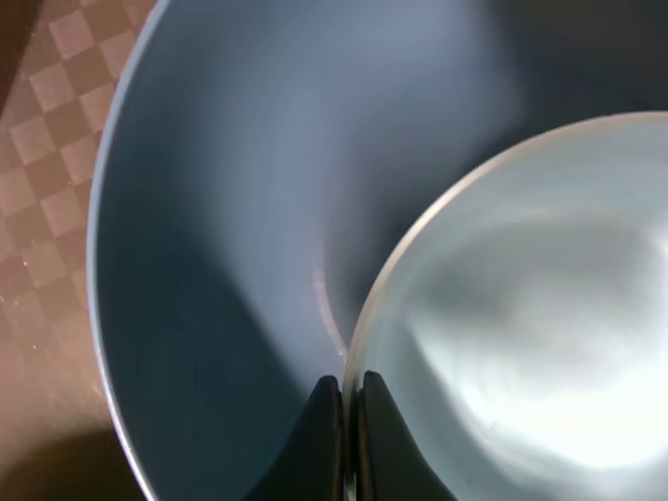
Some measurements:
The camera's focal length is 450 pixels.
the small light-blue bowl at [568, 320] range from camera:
12 cm
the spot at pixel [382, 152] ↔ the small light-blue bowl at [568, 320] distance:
7 cm
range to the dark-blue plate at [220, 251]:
11 cm
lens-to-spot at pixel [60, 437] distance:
15 cm
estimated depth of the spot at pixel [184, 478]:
10 cm
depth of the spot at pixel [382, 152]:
13 cm
